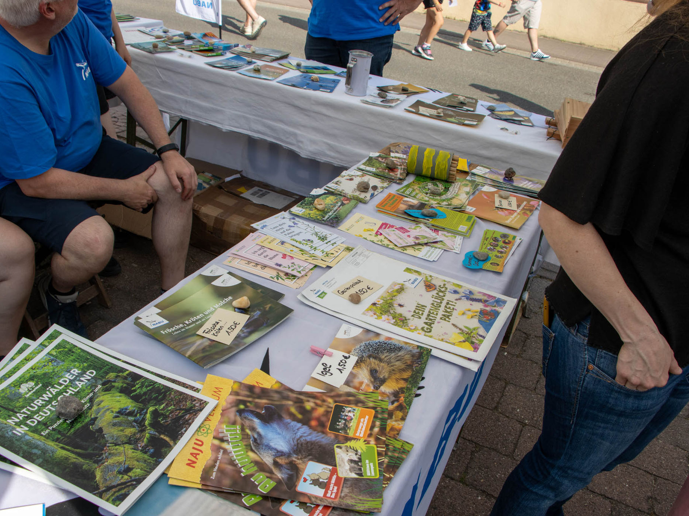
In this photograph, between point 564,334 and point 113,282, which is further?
point 113,282

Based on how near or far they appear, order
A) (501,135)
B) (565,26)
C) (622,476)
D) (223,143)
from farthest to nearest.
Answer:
(565,26), (223,143), (501,135), (622,476)

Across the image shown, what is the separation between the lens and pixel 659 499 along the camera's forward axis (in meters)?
1.77

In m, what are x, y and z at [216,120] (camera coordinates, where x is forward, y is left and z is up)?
(2.87, 0.75, 0.80)

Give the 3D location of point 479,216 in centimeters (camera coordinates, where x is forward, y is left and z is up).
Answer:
(168, -45, 14)

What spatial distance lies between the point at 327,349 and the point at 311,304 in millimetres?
157

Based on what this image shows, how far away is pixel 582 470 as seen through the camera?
1114mm

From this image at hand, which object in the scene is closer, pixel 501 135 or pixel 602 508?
pixel 602 508

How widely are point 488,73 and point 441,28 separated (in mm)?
3427

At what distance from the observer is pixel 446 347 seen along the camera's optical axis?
43.2 inches

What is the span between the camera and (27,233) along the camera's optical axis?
1.68 metres

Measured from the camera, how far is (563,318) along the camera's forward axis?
1.04 m

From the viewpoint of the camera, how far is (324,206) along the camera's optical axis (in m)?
1.59

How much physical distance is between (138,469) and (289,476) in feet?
0.76

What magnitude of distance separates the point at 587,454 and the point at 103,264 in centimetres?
158

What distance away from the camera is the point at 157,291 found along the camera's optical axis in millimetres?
2399

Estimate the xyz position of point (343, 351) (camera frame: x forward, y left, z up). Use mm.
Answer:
(1055, 1, -199)

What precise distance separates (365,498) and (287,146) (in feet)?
7.55

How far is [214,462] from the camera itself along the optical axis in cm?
79

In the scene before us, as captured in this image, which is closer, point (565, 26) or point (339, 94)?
point (339, 94)

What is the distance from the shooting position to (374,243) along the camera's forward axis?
1.47m

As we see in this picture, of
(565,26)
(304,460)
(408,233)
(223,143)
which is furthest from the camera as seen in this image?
(565,26)

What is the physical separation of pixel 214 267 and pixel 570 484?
984 millimetres
